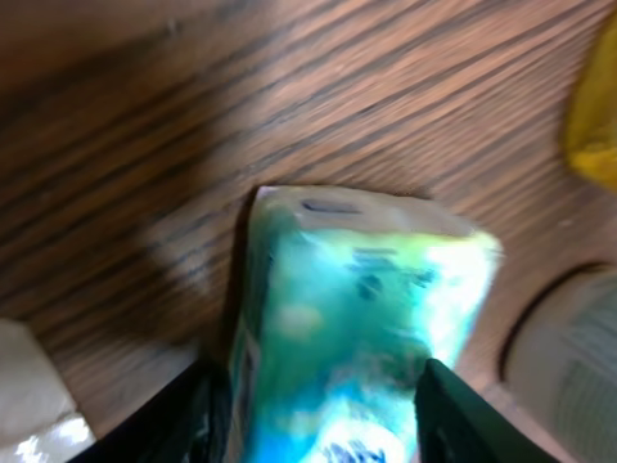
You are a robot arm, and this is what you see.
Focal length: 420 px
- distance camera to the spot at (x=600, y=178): 11.4 centimetres.
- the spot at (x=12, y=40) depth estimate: 6.6 centimetres.
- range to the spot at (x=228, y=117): 8.3 centimetres.
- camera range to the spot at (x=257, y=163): 9.0 centimetres.
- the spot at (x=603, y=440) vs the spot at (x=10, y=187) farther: The spot at (x=603, y=440).
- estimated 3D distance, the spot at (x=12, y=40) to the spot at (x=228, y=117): 3.6 centimetres.
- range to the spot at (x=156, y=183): 8.4 centimetres.
